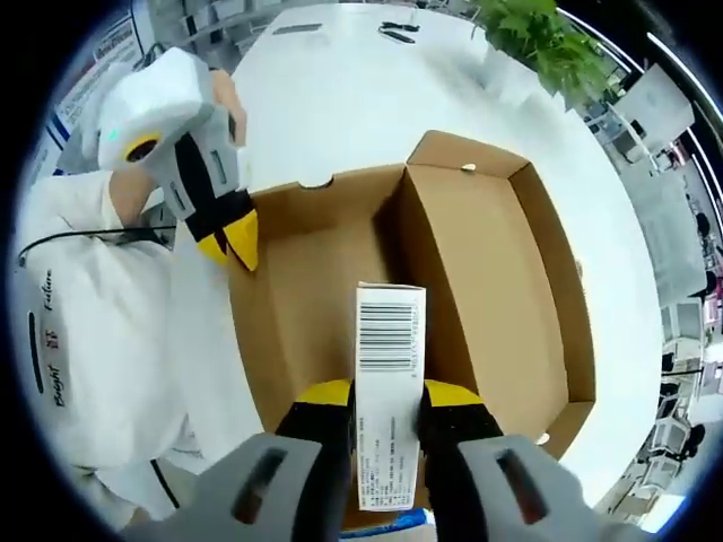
1. I'd like the distance from the camera to the open box @ (x=497, y=282). A rough figure will do.
7 inches
2. Which is nearer in depth, the smooth white bench @ (x=362, y=90) or the point at (x=186, y=232)?
The point at (x=186, y=232)
3. Which of the point at (x=231, y=106) or the point at (x=381, y=95) is the shorter distance from the camera?
The point at (x=231, y=106)
4. quick q: the point at (x=505, y=353) under 3 inches from the cam? Reply YES or NO.
NO
5. Is it the point at (x=305, y=116) or the point at (x=280, y=185) that's closer to the camera?
The point at (x=280, y=185)
6. Estimate how far the point at (x=186, y=232) lies from the open box @ (x=497, y=282) in the physical scene. A rough figure will do.
14 inches
